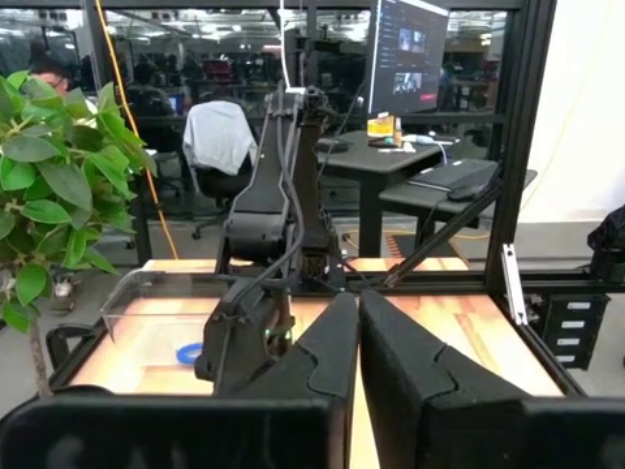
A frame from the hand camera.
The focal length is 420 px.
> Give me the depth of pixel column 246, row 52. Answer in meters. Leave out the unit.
3.415
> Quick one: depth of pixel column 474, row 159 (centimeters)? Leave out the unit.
162.0
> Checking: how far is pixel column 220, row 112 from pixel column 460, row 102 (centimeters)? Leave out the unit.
198.3
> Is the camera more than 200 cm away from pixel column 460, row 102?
Yep
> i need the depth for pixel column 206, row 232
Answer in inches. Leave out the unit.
129.9
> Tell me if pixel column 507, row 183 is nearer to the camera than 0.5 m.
Nope
